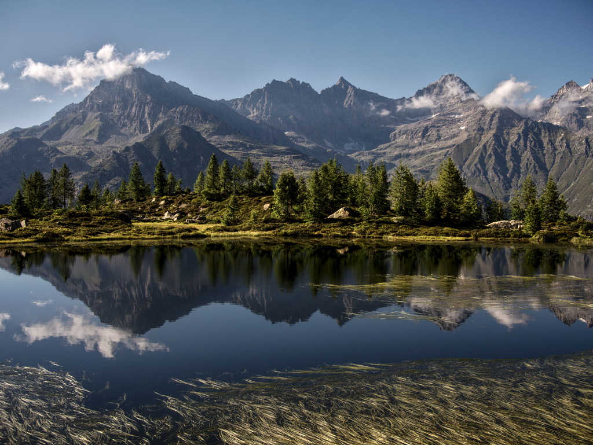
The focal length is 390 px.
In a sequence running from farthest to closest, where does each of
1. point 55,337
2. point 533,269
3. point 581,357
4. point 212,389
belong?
point 533,269
point 55,337
point 581,357
point 212,389

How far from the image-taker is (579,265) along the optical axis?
50.3 meters

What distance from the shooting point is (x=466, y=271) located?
148ft

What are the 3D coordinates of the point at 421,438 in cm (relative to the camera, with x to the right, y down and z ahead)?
(381, 660, 1184)

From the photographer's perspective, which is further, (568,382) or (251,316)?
(251,316)

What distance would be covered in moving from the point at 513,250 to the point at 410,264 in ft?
104

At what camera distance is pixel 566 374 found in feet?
55.1

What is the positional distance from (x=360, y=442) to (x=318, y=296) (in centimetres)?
2093

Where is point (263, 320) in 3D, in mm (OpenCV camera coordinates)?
(-2236, 6611, 26000)

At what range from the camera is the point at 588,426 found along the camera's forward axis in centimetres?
1244

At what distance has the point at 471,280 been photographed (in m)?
39.2

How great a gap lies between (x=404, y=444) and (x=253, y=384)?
6.58m

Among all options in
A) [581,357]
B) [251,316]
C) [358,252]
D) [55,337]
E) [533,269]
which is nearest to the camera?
[581,357]

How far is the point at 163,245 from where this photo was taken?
3036 inches

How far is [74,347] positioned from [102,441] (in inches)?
421

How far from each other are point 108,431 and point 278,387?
6138 millimetres

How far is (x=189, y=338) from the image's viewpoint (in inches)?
882

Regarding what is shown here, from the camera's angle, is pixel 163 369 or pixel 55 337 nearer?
pixel 163 369

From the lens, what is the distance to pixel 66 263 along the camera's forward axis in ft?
168

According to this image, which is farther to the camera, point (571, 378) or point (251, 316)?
point (251, 316)

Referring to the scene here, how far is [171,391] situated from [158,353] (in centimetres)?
506

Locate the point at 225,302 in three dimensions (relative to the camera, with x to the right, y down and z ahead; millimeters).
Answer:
(-5711, 6434, 31172)

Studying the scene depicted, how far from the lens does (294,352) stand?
2005 centimetres
